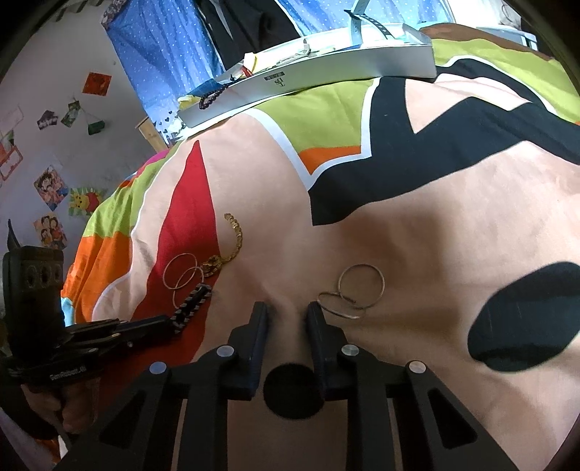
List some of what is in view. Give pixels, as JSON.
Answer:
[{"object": "braided bracelet", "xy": [191, 304]}, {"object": "bangles", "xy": [182, 277]}]

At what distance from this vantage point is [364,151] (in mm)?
153

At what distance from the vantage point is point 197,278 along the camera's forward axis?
0.200 meters

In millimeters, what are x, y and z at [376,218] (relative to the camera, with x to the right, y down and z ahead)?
(58, -22, 134)

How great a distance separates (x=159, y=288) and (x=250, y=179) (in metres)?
0.149

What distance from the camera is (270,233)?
180 millimetres

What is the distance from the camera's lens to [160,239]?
24.6 centimetres

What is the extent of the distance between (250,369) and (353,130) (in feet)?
0.598

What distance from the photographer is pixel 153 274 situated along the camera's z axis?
0.742 ft

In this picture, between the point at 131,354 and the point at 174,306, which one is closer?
the point at 131,354

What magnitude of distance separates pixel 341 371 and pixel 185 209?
0.242 meters

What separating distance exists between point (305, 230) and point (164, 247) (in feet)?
0.588

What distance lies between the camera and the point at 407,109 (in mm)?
131

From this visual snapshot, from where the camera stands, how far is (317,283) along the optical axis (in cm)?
13.1

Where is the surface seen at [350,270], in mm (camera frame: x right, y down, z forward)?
(39, 11, 130)

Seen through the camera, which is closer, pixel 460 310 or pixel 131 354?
pixel 460 310

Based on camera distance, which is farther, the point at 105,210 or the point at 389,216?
the point at 105,210

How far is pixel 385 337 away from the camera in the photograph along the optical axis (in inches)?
3.92
